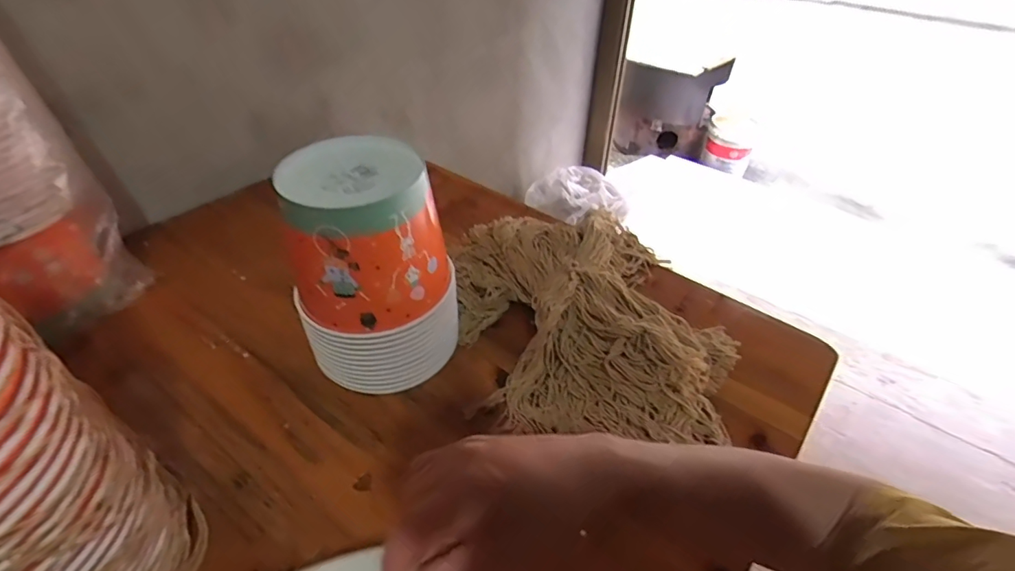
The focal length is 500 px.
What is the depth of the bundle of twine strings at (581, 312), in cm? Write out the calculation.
Opposite edges: (459, 342), (737, 342)
Real span ≈ 32.4 cm
Span in pixels = 737 - 459 = 278 px
Distance = focal length · real span / span in pixels = 500 · 32.4 / 278 = 58.3 cm
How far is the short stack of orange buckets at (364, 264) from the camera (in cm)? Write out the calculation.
Opposite edges: (346, 136), (394, 392)
Real span ≈ 27.0 cm
Span in pixels = √((394 - 346)² + (392 - 136)²) = 260 px
Distance = focal length · real span / span in pixels = 500 · 27.0 / 260 = 51.9 cm
